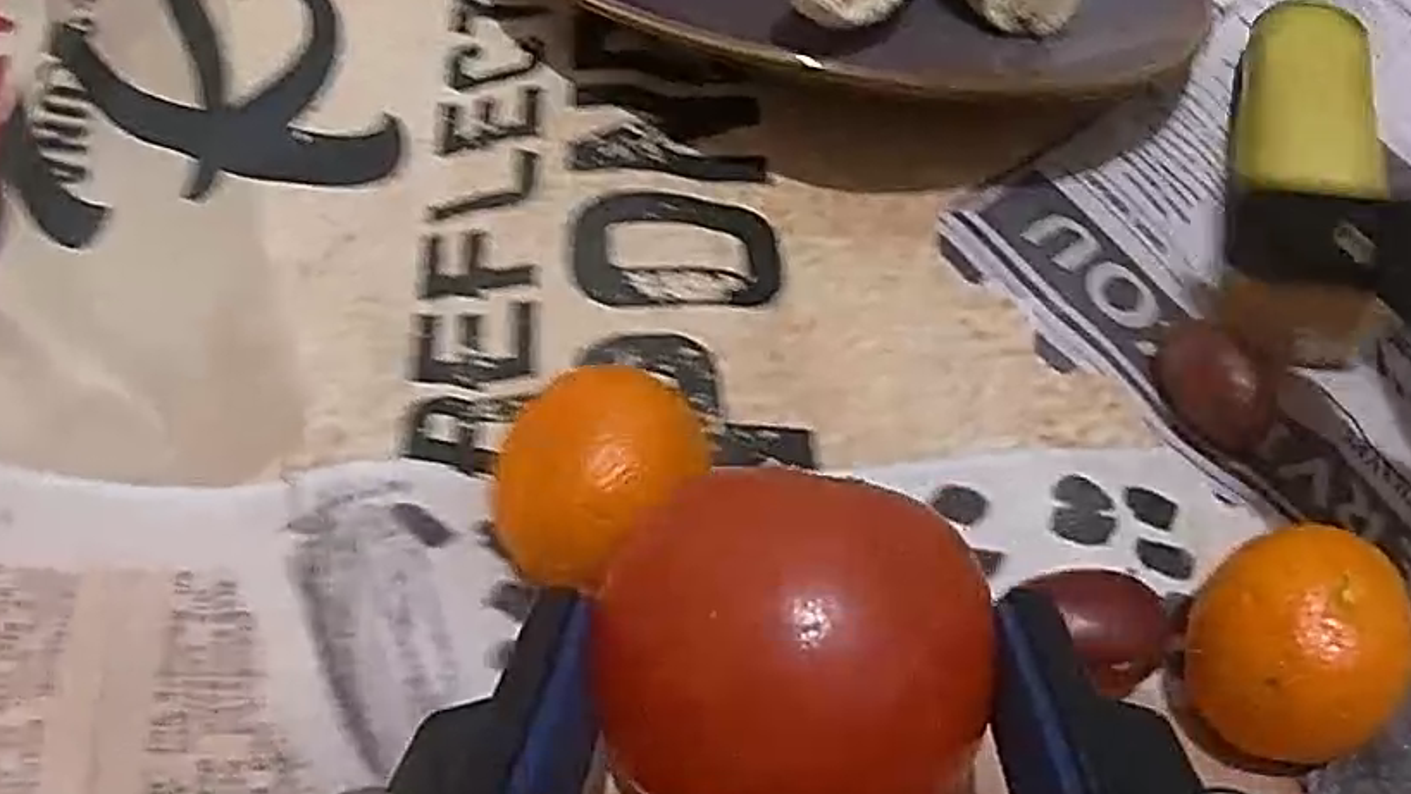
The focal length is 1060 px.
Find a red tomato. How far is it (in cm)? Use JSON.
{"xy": [793, 653], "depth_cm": 10.2}
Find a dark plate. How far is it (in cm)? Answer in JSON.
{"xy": [1137, 24], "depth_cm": 24.8}
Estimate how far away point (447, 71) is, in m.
0.22
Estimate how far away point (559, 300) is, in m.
0.19
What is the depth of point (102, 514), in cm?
14.9
